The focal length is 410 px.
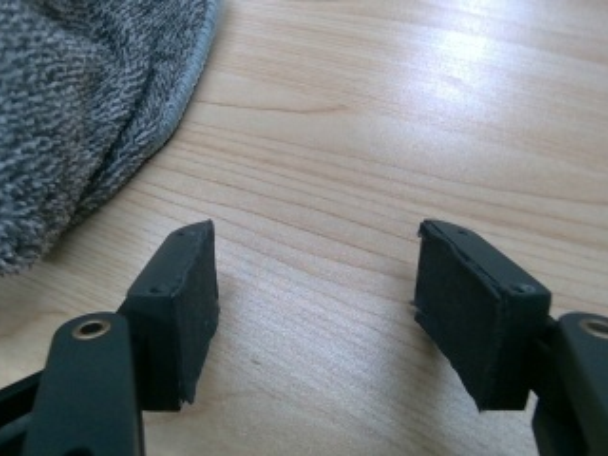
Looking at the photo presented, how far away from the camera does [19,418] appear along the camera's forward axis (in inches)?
2.33

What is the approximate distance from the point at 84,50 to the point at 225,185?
0.176ft

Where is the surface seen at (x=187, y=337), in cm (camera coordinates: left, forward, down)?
(2.0, 6.9, 1.8)

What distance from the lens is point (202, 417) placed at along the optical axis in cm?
9.5

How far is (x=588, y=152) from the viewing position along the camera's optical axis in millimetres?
137

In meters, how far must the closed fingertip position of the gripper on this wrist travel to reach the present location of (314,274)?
0.006

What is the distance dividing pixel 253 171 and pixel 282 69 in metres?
0.05

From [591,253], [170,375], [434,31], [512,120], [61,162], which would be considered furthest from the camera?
[434,31]

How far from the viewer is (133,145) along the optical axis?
0.12 m

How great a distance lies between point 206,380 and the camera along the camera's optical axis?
0.10 m

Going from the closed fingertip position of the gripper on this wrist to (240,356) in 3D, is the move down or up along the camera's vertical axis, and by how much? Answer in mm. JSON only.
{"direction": "down", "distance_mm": 26}

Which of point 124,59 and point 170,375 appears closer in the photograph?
point 170,375

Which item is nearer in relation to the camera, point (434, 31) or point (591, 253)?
point (591, 253)

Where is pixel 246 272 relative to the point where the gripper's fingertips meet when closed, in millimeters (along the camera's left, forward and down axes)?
(19, 1, 6)

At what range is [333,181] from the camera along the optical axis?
0.13m

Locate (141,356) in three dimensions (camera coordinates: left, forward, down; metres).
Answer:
(0.027, 0.066, 0.021)

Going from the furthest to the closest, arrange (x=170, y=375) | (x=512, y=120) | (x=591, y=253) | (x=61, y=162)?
(x=512, y=120) → (x=591, y=253) → (x=61, y=162) → (x=170, y=375)

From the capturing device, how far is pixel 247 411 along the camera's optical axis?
9.7cm

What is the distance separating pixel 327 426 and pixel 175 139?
98 millimetres

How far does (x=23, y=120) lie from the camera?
0.289 feet

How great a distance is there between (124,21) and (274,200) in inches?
3.08

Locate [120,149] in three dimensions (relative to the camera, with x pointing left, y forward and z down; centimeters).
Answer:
(5.5, 12.2, -2.4)

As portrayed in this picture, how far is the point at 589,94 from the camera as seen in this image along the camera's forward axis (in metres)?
0.15

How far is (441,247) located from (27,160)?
9.1 centimetres

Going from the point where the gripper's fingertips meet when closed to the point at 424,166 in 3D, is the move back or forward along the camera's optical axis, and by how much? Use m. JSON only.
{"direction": "forward", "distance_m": 0.020}

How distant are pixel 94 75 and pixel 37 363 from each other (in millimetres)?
79
